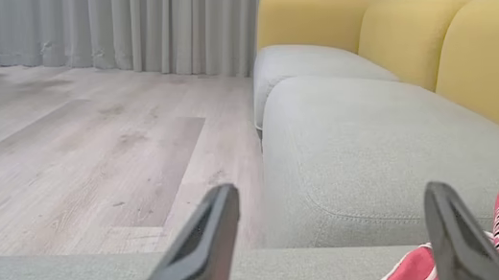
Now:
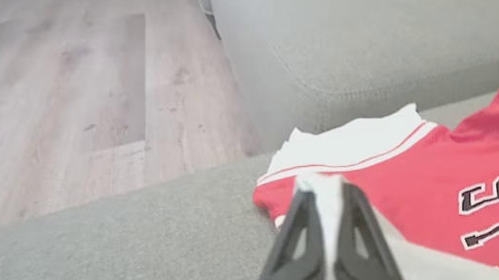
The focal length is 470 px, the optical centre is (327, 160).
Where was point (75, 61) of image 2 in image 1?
[129, 145]
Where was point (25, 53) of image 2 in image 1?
[89, 128]
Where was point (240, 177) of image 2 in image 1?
hidden
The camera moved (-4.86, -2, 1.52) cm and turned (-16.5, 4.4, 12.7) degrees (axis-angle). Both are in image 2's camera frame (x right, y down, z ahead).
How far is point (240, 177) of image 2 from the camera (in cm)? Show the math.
Match in image 1: hidden, so can't triangulate
Depth ≈ 40.0 cm
